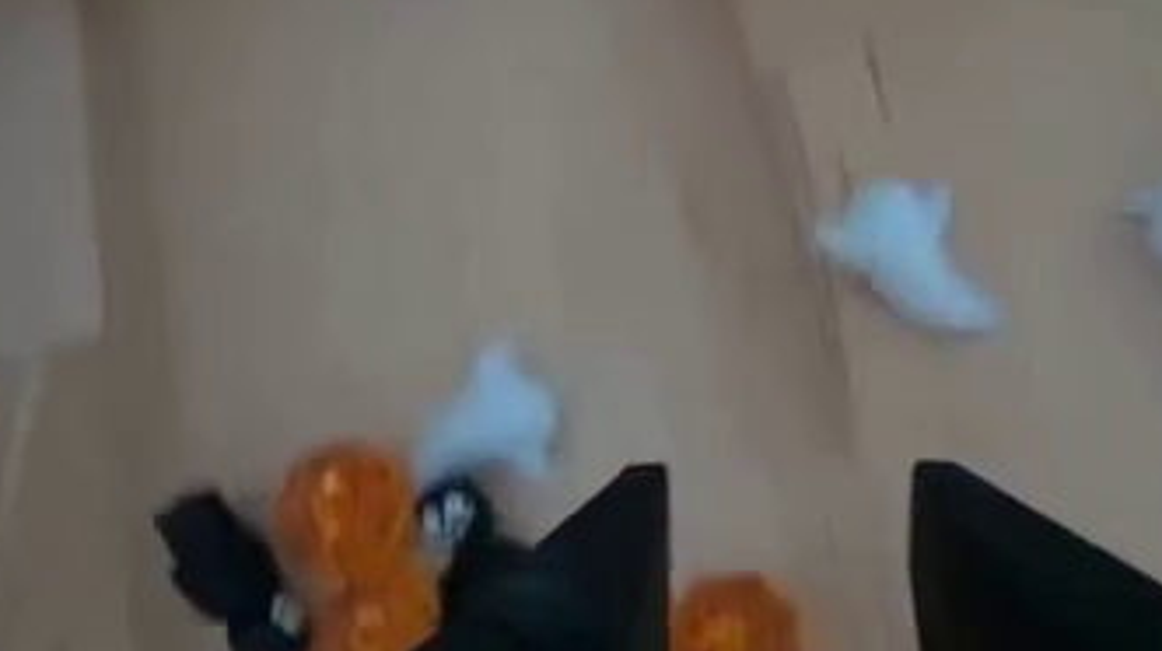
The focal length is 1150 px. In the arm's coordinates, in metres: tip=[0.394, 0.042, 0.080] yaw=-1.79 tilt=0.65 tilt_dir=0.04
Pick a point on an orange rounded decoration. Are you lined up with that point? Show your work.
Orange rounded decoration: at (733, 631)
Going straight down, the gripper lands at: (843, 555)
Gap right in the picture ≈ -0.018 m
Gap up in the picture ≈ -0.012 m
Picture right, in the arm's axes = (cos(yaw), sin(yaw)) = (cos(-1.79), sin(-1.79)) = (-0.217, -0.976)
Picture up, in the arm's axes = (-sin(yaw), cos(yaw)) = (0.976, -0.217)
Move = gap right · picture right + gap up · picture up = -0.018 · (-0.217, -0.976) + (-0.012) · (0.976, -0.217) = (-0.008, 0.020) m
New position = tip + move = (0.394, 0.042) + (-0.008, 0.020) = (0.386, 0.062) m
Length of the move = √((-0.008)² + 0.020²) = 0.022 m
Lined up (within 0.02 m)? 0.022 ≥ 0.02, so no
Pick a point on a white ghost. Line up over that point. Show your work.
White ghost: at (880, 239)
Going straight down, the gripper lands at: (843, 555)
Gap right in the picture ≈ 0.009 m
Gap up in the picture ≈ 0.051 m
Picture right, in the arm's axes = (cos(yaw), sin(yaw)) = (cos(-1.79), sin(-1.79)) = (-0.217, -0.976)
Picture up, in the arm's axes = (-sin(yaw), cos(yaw)) = (0.976, -0.217)
Move = gap right · picture right + gap up · picture up = 0.009 · (-0.217, -0.976) + 0.051 · (0.976, -0.217) = (0.048, -0.020) m
New position = tip + move = (0.394, 0.042) + (0.048, -0.020) = (0.442, 0.022) m
Length of the move = √(0.048² + (-0.020)²) = 0.052 m
Lined up already (within 0.02 m)? 0.052 ≥ 0.02, so no
